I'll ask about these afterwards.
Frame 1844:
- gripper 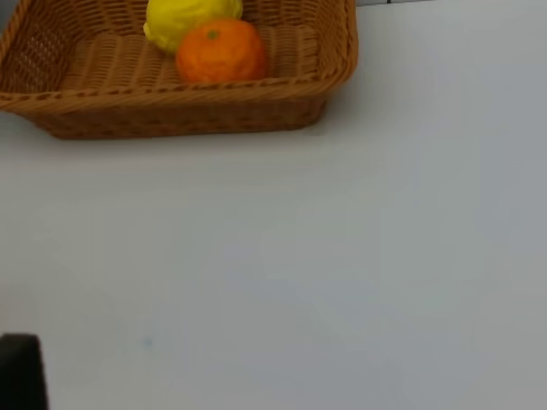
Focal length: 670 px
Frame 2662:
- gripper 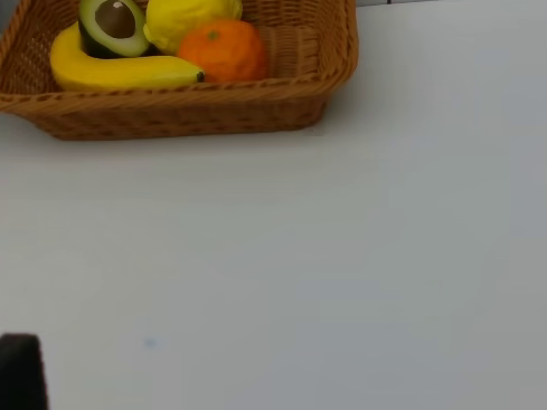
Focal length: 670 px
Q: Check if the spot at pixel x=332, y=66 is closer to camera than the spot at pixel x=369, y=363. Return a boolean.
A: false
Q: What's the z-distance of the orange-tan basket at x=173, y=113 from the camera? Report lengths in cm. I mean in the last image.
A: 52.9
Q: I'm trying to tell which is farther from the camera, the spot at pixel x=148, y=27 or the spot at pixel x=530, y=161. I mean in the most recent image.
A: spot at pixel x=148, y=27
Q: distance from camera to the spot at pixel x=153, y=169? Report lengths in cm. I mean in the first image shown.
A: 55.3
